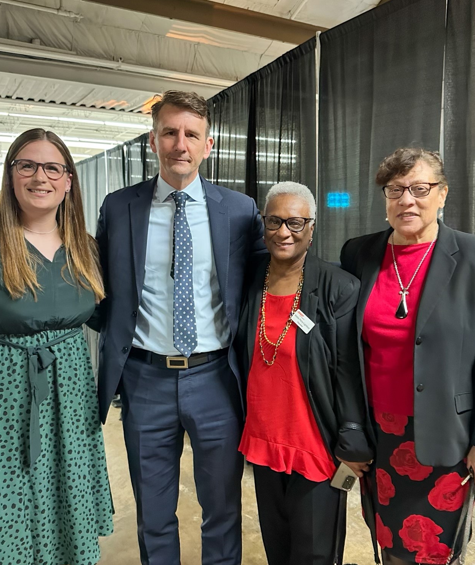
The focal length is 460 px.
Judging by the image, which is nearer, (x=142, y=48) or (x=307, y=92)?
(x=307, y=92)

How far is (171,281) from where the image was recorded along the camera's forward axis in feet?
5.79

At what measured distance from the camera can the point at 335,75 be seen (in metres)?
2.68

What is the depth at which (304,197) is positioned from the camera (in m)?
1.64

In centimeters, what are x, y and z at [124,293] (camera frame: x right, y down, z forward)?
(-43, 4, 178)

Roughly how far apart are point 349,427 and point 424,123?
149 cm

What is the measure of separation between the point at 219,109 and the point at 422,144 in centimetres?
212

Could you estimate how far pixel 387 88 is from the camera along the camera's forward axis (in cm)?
237

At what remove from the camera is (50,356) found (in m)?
1.60

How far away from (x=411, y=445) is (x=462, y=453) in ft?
0.48

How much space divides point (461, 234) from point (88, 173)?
6.49 m

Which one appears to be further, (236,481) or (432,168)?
(236,481)

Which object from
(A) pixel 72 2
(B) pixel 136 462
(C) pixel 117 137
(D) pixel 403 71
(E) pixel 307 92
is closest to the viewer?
(B) pixel 136 462

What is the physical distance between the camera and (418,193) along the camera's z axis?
4.86 feet

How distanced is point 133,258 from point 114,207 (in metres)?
0.25

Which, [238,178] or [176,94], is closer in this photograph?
[176,94]

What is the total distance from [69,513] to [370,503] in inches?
43.0

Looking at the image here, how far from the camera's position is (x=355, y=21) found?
2.48 m

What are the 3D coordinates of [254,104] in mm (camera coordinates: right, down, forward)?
(126, -1316, 3434)

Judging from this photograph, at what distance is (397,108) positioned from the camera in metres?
2.33

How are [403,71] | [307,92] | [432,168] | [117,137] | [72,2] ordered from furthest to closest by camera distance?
[117,137], [72,2], [307,92], [403,71], [432,168]

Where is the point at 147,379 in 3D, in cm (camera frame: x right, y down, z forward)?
(-34, 37, 178)

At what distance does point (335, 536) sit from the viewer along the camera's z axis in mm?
1620
